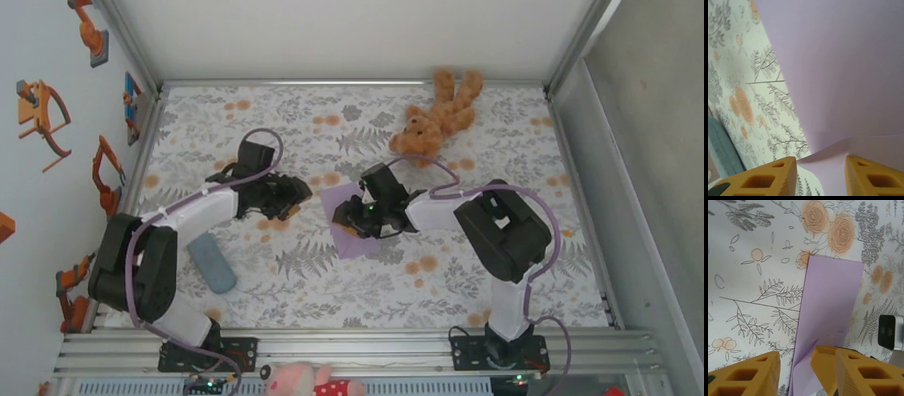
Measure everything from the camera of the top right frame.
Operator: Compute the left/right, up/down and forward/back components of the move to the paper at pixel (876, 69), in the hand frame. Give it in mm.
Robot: 20 millimetres right, 55 millimetres up, 6 millimetres back
